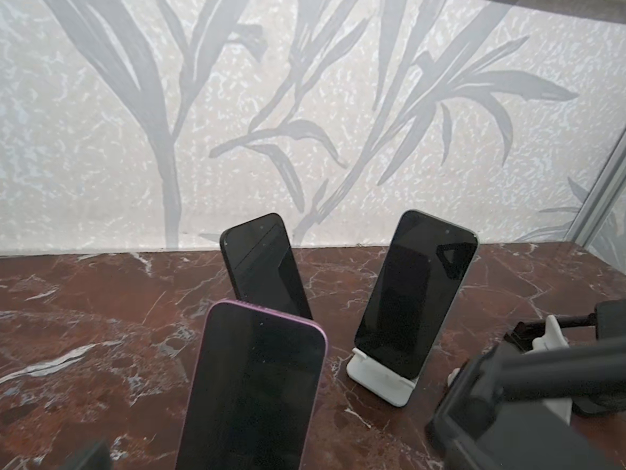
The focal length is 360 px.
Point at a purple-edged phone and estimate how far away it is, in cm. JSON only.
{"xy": [244, 435], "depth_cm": 20.3}
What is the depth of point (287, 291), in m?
0.319
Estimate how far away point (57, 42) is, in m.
0.409
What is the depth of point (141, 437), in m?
0.302
